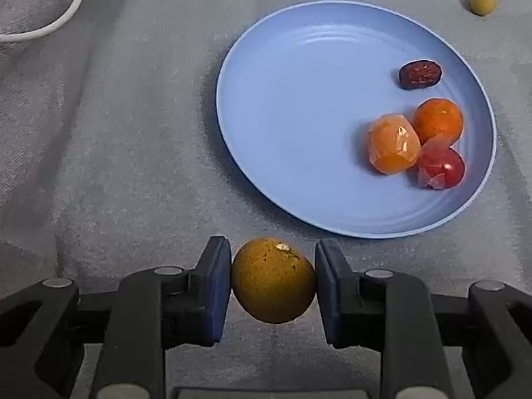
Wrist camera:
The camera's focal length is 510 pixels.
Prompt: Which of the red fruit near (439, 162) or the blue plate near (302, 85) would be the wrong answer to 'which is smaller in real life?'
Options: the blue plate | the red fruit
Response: the blue plate

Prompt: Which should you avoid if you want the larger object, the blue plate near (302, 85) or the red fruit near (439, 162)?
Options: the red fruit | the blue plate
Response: the red fruit

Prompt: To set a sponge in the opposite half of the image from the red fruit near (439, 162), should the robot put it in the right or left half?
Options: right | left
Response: left

